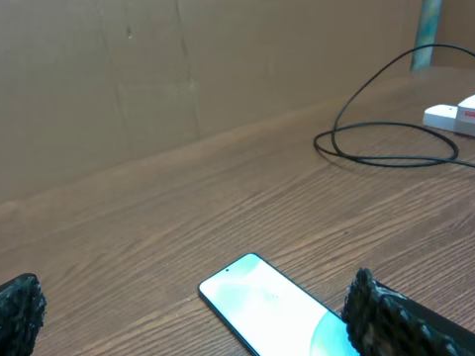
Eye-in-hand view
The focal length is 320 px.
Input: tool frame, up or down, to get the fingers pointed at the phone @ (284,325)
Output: Down.
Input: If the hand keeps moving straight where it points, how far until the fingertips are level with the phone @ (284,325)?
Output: 114mm.
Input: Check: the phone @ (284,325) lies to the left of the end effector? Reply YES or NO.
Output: NO.
